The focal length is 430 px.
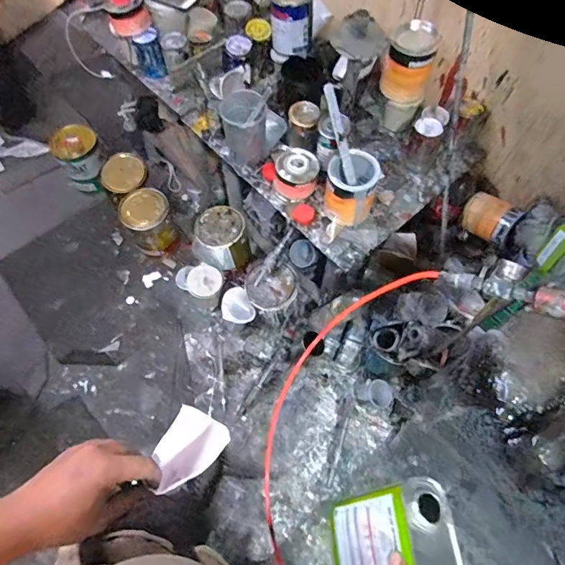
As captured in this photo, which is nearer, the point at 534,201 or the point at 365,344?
the point at 534,201

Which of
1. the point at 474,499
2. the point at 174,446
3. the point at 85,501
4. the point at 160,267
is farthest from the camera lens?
the point at 160,267

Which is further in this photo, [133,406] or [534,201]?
[133,406]

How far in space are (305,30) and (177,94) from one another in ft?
1.193

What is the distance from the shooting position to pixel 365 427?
132.6 cm

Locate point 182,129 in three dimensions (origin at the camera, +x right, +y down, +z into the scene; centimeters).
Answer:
(-35.1, -53.5, 150.0)

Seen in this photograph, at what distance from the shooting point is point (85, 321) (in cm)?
146.5

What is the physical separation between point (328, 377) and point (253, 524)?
0.474 metres

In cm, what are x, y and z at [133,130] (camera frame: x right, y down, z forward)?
(-57.0, -58.1, 163.7)

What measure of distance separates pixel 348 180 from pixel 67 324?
3.572 feet

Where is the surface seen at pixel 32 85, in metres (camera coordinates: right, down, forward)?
(-1.081, -0.854, 1.854)

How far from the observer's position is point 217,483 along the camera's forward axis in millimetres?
1241

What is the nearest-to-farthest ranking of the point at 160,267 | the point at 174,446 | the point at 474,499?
the point at 174,446 → the point at 474,499 → the point at 160,267

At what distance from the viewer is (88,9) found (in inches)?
51.35

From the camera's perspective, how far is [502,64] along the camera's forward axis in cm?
93.1

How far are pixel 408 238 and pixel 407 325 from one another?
24.3cm

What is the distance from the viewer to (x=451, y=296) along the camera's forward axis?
1.092 meters

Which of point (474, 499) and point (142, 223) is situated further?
point (142, 223)

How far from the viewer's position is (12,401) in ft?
4.075

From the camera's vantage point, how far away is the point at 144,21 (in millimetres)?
1115

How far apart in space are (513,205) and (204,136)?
79.4 centimetres

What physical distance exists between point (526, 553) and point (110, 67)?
6.467 ft

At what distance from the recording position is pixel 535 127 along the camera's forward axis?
95.8 centimetres
